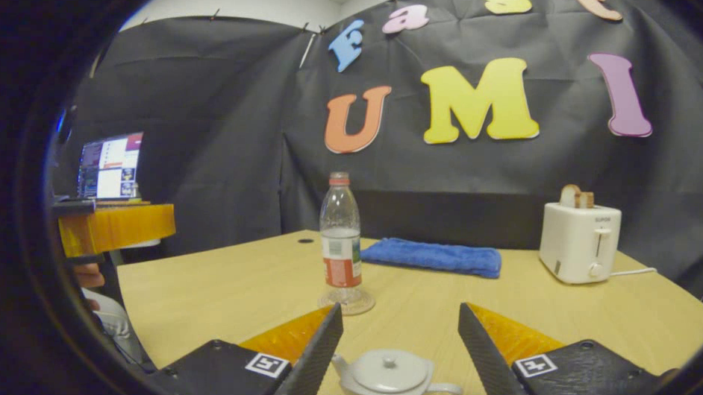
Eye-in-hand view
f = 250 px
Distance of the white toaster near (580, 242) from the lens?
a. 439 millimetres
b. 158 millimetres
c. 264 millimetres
c
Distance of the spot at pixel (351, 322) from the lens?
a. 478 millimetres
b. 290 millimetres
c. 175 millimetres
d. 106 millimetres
b
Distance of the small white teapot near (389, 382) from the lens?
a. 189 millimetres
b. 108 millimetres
b
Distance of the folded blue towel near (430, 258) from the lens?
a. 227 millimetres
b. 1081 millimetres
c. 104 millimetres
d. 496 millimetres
d
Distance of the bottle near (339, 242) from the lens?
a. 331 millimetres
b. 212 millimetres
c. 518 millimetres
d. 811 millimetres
a
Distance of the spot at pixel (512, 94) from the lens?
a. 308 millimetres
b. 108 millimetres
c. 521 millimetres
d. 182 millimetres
c
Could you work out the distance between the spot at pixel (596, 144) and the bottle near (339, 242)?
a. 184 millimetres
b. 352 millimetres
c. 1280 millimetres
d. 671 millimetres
d
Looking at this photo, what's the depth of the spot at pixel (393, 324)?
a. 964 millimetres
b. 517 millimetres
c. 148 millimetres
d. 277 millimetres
d
